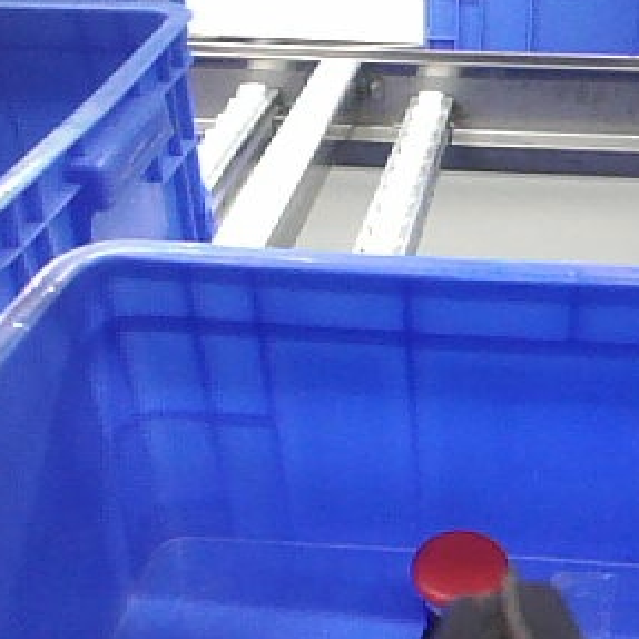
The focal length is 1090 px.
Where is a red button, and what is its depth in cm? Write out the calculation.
Pixel: (457, 564)
Endpoints: (413, 578), (503, 553)
Apparent size = √((503 - 413)² + (578 - 553)²) = 93 px
Actual size ≈ 3.7 cm
Depth = focal length × actual size / apparent size = 1090 × 3.7 / 93 = 43.4 cm
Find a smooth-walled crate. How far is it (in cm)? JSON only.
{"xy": [12, 130], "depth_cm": 78.6}
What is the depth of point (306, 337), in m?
0.470
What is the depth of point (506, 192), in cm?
105.3
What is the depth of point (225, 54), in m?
1.107
